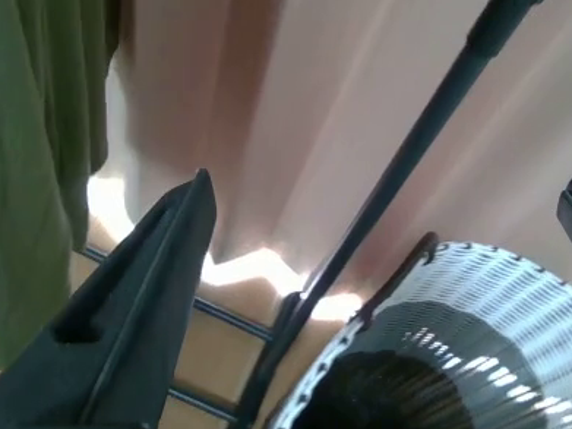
What's the depth of point (231, 31) in this frame?
=> Point (231, 31) lies at roughly 25.2 inches from the camera.
What's the depth of point (433, 416) in this frame?
=> Point (433, 416) lies at roughly 31.9 inches from the camera.
What's the depth of point (394, 38) in this frame?
=> Point (394, 38) lies at roughly 23.1 inches from the camera.
What's the depth of point (388, 410) in this frame?
=> Point (388, 410) lies at roughly 33.4 inches from the camera.
What's the depth of point (552, 183) in this frame?
=> Point (552, 183) lies at roughly 25.5 inches from the camera.
What's the depth of point (160, 19) in this frame?
=> Point (160, 19) lies at roughly 25.5 inches from the camera.
